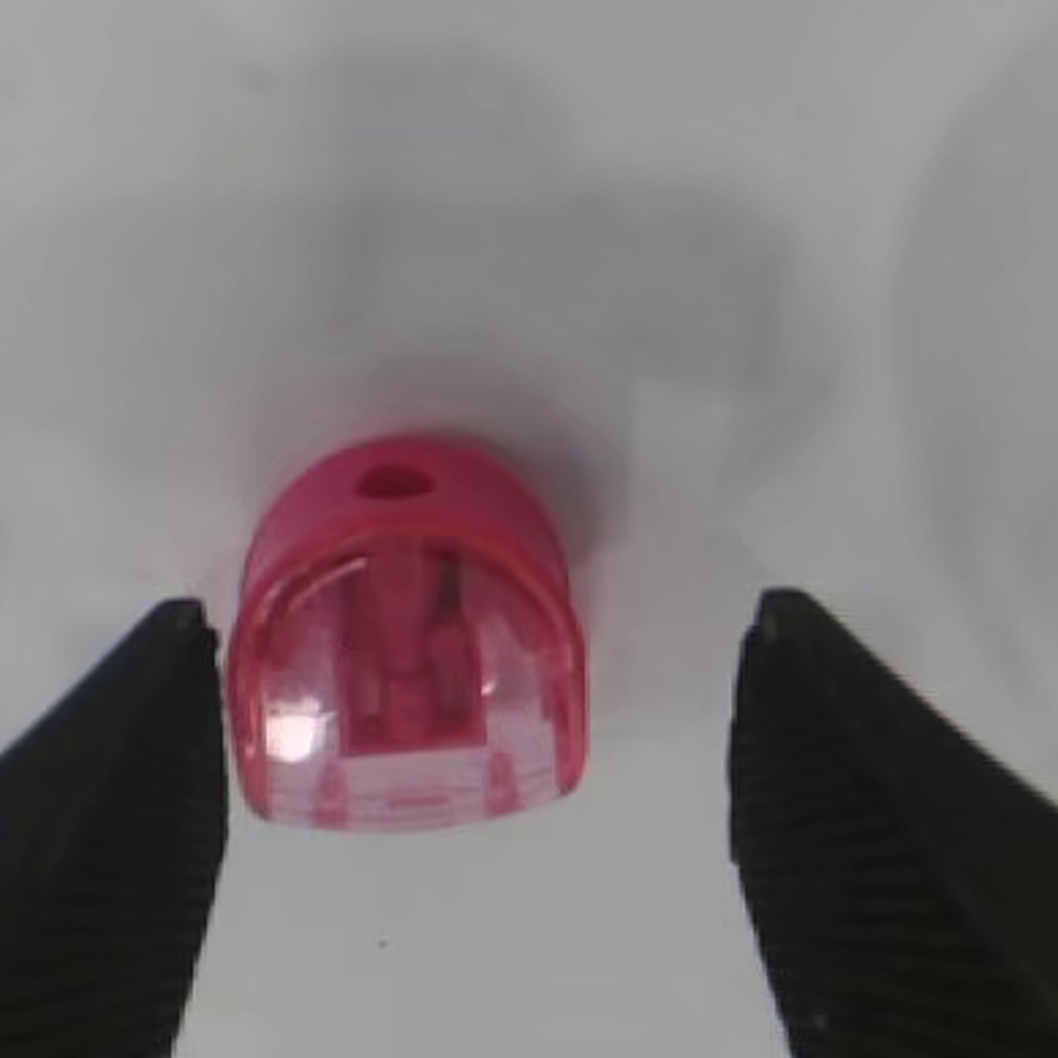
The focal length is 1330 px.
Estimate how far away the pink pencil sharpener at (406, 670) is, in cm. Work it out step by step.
Actual size ≈ 4.1 cm
Edges: (406, 433), (406, 828)
Apparent size = 828 − 433 = 395 px
Depth = focal length × actual size / apparent size = 1330 × 4.1 / 395 = 13.8 cm
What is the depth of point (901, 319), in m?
0.14
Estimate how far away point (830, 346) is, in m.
0.14
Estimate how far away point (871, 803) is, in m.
0.09
